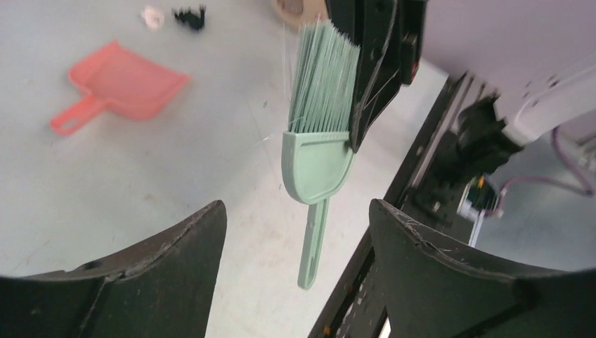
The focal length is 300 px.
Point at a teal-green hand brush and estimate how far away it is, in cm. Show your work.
Position in the image: (317, 155)
Endpoints: (310, 286), (325, 22)
Size in pixels = √((325 − 310)² + (286 − 22)²) = 264 px
Physical size ≈ 19.2 cm
Depth = focal length × physical size ÷ size in pixels = 300 × 19.2 ÷ 264 = 21.8 cm
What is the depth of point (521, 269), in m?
0.067
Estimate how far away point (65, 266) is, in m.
0.337
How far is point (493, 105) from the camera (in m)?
0.414
